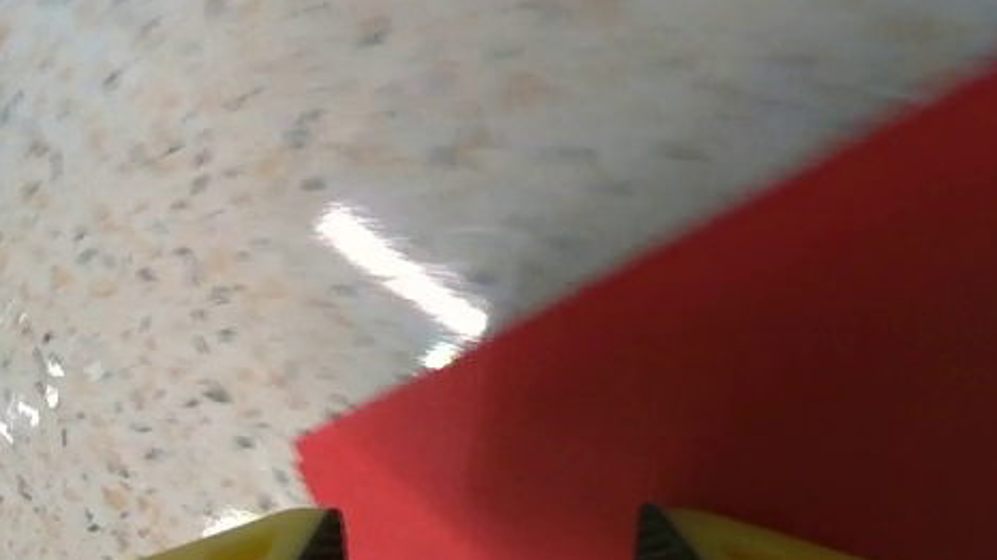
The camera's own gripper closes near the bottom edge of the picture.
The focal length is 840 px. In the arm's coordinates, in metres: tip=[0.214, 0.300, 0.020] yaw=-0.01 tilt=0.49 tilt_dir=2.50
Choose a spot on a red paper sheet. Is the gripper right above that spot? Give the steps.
Red paper sheet: pixel (893, 364)
Going straight down, the gripper lands at: (535, 495)
Gap right in the picture ≈ 0.039 m
Gap up in the picture ≈ 0.022 m
Picture right, in the arm's axes = (cos(yaw), sin(yaw)) = (cos(-0.01), sin(-0.01)) = (1.000, -0.010)
Picture up, in the arm's axes = (-sin(yaw), cos(yaw)) = (0.010, 1.000)
Move = gap right × picture right + gap up × picture up = 0.039 × (1.000, -0.010) + 0.022 × (0.010, 1.000) = (0.039, 0.022) m
New position = tip + move = (0.214, 0.300) + (0.039, 0.022) = (0.253, 0.322) m
Length of the move = √(0.039² + 0.022²) = 0.045 m
Lined up (within 0.02 m)? 0.045 ≥ 0.02, so no
